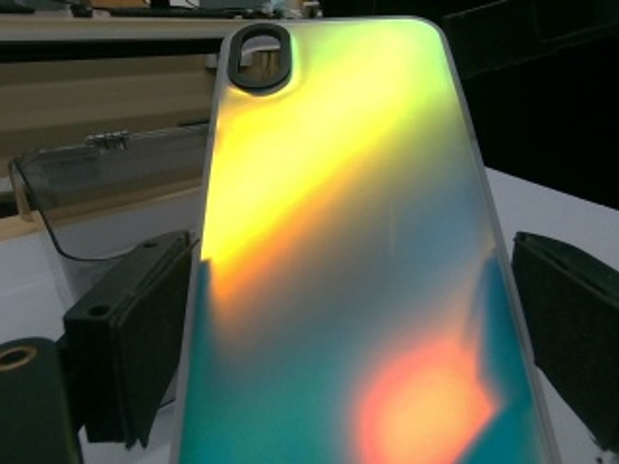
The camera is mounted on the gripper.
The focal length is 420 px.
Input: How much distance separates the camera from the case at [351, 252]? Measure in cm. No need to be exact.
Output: Looks like 8 centimetres.
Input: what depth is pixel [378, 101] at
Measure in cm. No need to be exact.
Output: I'd estimate 11 centimetres.
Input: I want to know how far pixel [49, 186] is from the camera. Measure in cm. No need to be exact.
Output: Roughly 30 centimetres from the viewpoint.
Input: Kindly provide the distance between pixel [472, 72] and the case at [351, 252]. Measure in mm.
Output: roughly 121 millimetres
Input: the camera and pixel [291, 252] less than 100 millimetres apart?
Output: yes
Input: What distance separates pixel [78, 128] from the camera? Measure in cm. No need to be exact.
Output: Close to 130 centimetres.
